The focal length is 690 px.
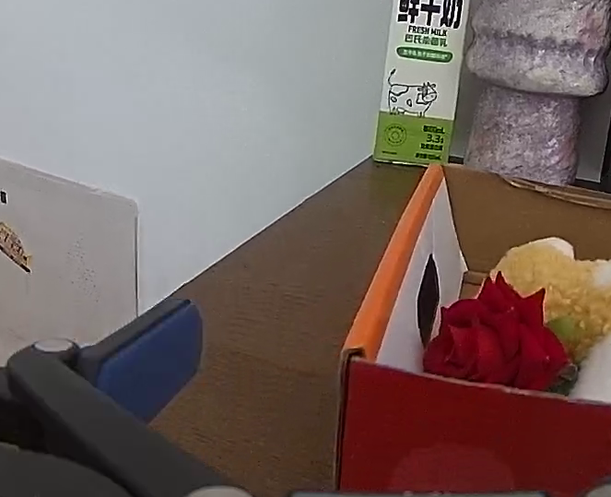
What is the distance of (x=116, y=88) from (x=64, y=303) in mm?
369

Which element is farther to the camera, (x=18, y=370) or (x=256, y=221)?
(x=256, y=221)

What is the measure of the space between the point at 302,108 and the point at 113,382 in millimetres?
698

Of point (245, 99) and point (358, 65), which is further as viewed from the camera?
point (245, 99)

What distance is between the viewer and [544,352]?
0.768 ft

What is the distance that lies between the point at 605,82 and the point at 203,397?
0.462 meters

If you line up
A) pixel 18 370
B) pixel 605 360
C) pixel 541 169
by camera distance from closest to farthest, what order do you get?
1. pixel 18 370
2. pixel 605 360
3. pixel 541 169

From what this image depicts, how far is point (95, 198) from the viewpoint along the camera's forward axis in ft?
3.141

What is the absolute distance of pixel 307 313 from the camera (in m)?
0.362

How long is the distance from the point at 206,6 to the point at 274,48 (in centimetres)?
10.4

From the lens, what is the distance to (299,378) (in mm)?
304

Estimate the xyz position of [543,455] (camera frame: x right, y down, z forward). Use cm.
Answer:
(6.3, 5.9, 17.6)

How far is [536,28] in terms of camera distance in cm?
53.4

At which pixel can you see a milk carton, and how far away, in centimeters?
(422, 47), 60.6 centimeters

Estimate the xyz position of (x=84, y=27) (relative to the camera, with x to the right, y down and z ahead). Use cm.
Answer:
(-31.1, -28.8, 87.6)

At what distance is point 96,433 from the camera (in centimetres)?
7.9

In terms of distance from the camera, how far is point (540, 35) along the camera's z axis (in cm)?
53.4

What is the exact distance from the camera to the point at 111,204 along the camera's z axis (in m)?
0.947
